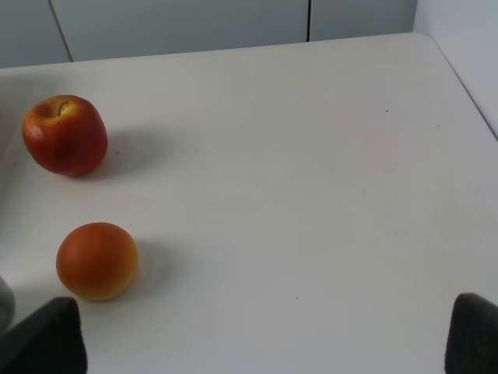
Question: Picture the camera frozen in place: which way must the red apple move to reach the horizontal centre of the image?
a. left
b. right
Answer: b.

Question: From the camera's perspective, does the orange-red round fruit at (96, 260) sit right or left of the hand?
a. right
b. left
Answer: b.

Question: Would the fingertips move past the red apple with the gripper advancing 600 mm?
a. Yes
b. No
Answer: a.

Question: To head to the orange-red round fruit at (96, 260), should the red apple move down or up in the image?
a. down
b. up
Answer: a.

